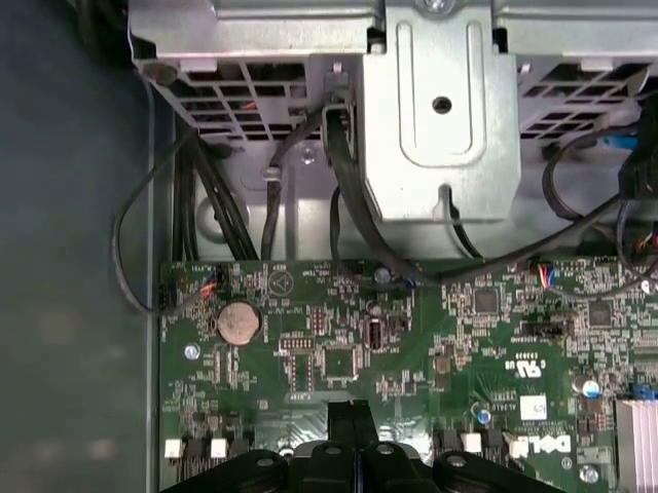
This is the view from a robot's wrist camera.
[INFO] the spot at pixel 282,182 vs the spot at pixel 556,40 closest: spot at pixel 556,40
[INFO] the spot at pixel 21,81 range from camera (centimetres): 11.5
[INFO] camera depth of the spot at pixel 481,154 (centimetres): 12.4
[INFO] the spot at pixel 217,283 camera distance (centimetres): 18.6
